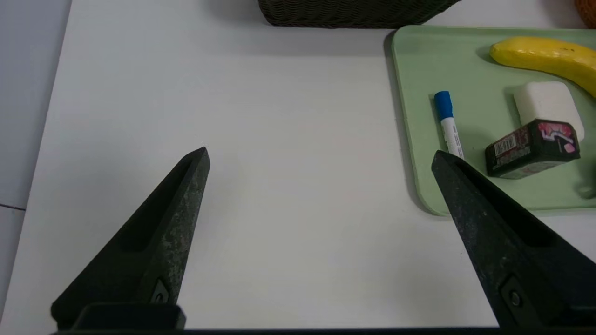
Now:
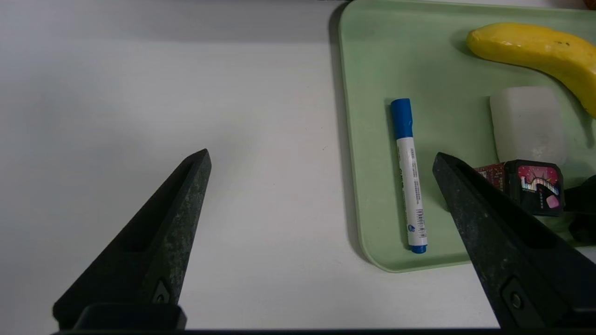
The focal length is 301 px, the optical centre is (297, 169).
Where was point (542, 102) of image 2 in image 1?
[557, 92]
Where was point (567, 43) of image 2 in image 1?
[572, 50]
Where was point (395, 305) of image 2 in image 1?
[450, 246]
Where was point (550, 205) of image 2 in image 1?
[568, 150]
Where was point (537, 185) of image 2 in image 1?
[555, 136]
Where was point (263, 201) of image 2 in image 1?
[343, 162]
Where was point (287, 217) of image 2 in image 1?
[361, 174]
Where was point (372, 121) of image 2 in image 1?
[421, 109]
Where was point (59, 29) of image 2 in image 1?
[205, 50]
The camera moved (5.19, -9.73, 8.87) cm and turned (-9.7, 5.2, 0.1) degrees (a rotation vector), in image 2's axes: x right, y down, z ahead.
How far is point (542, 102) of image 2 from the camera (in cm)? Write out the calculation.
Match in image 1: (557, 92)
Lens distortion: small
Corrected for the turn = (557, 92) rotated by (9.7, -5.2, -0.1) degrees = (525, 42)
Parallax in y = 42 − 102 = -60 px
Pixels from centre = 42 − 169 = -127 px
Depth = (focal length × move down − pixels from centre × move ahead) / parallax = (301 × (-9.73) − (-127) × 8.87) / (-60) = (-2928.73 − (-1126.49)) / (-60) = -1802.24 / (-60) = 30.0 cm
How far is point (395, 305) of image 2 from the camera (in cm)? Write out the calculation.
Match in image 1: (450, 246)
Lens distortion: small
Corrected for the turn = (450, 246) rotated by (9.7, -5.2, -0.1) degrees = (414, 191)
Parallax in y = 191 − 305 = -114 px
Pixels from centre = 191 − 169 = 22 px
Depth = (focal length × move down − pixels from centre × move ahead) / parallax = (301 × (-9.73) − 22 × 8.87) / (-114) = (-2928.73 − 195.14) / (-114) = -3123.87 / (-114) = 27.4 cm
